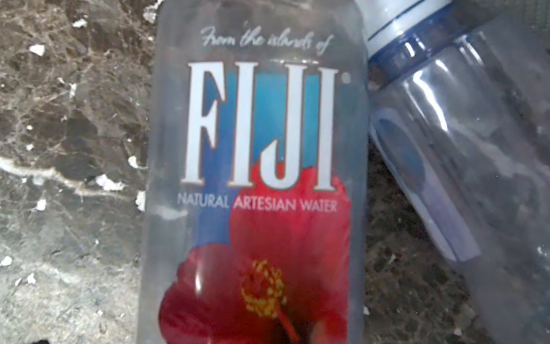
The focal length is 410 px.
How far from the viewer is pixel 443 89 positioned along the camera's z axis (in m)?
0.118

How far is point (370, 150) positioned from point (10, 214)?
146mm

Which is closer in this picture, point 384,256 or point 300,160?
point 300,160

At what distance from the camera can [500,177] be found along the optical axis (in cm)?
11.9

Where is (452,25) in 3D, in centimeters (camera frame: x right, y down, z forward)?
(5.1, -4.0, 12.1)

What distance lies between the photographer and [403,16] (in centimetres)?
12.5

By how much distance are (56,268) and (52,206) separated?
2.3 centimetres

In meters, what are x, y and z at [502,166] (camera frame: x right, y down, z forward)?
(0.061, -0.002, 0.118)

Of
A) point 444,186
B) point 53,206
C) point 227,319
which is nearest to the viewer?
point 227,319

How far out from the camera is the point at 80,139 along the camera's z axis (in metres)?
0.163

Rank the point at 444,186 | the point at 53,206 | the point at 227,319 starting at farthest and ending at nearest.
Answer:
the point at 53,206
the point at 444,186
the point at 227,319

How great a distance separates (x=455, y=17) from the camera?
0.122m

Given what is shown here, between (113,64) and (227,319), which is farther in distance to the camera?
(113,64)

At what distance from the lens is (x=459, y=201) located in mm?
125

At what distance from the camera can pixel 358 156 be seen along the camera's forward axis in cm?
11.1

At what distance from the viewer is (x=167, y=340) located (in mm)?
103

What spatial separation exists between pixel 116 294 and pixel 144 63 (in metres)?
0.087

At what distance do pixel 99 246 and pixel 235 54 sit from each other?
4.06 inches

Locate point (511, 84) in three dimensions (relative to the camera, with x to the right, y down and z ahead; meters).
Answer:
(0.064, -0.023, 0.116)

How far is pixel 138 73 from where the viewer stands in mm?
164

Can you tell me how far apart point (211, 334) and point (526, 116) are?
0.097 metres

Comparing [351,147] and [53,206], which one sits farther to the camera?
[53,206]

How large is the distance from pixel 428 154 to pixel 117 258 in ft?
0.394
